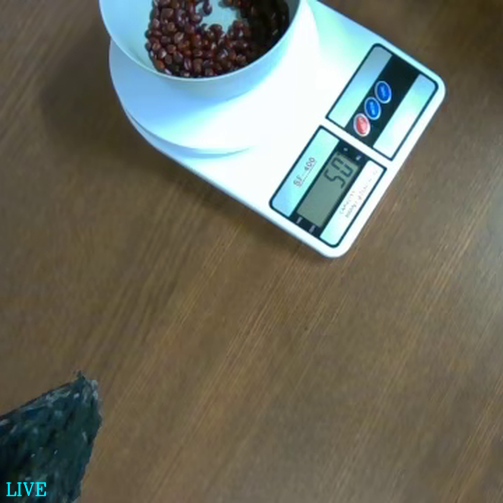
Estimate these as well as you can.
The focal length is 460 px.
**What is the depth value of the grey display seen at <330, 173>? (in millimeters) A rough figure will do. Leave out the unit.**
313

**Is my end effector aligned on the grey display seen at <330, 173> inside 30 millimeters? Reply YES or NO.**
YES.

